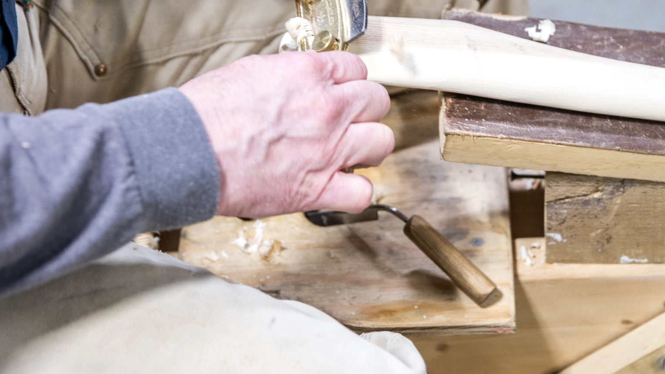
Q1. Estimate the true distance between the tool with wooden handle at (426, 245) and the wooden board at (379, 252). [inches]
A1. 1.6 inches.

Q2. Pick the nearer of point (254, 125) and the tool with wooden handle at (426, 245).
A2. Point (254, 125).

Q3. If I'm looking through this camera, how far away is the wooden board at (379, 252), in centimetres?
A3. 81.0 centimetres.

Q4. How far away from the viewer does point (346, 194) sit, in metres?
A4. 0.693 metres.

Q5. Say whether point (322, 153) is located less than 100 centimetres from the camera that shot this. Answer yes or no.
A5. Yes.

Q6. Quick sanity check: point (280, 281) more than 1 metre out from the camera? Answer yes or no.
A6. No.

